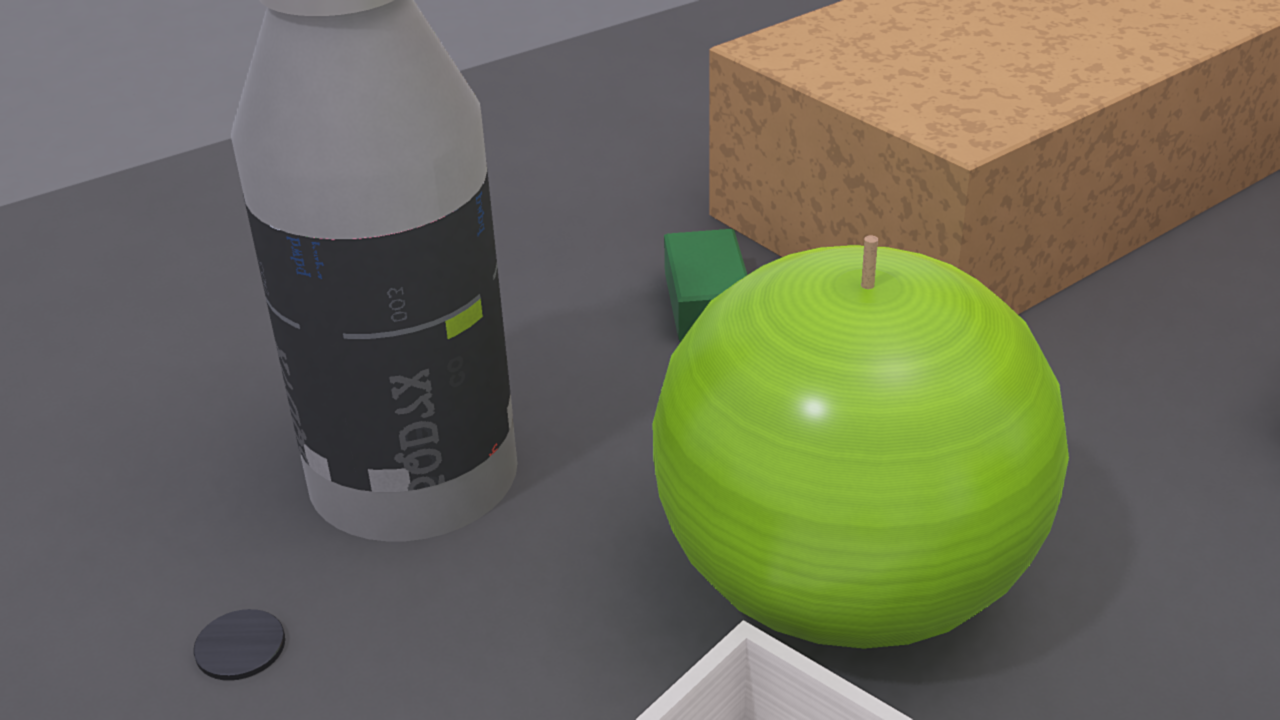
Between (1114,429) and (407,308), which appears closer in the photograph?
(407,308)

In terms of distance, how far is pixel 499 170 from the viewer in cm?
47.2

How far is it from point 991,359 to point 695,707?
0.08m

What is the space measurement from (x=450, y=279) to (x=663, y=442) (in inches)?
2.24

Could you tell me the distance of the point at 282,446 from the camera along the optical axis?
0.36 metres

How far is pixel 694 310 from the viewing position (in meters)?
0.38

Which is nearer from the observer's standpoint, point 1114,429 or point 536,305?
point 1114,429

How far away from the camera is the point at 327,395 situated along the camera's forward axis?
1.000 feet

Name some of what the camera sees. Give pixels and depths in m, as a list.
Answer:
- block (699, 271): 0.390 m

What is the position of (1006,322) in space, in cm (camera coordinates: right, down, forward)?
(6.9, -0.7, 27.0)

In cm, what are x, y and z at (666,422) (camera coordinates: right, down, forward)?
(0.5, 1.2, 27.7)

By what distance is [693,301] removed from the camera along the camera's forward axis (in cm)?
38.0

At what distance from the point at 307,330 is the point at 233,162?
207 mm

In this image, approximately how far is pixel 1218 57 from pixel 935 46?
0.08 meters

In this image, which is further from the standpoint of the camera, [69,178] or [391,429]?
[69,178]

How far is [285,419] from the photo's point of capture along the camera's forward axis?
365 millimetres

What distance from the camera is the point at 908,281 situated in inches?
10.62

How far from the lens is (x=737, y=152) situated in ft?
1.37
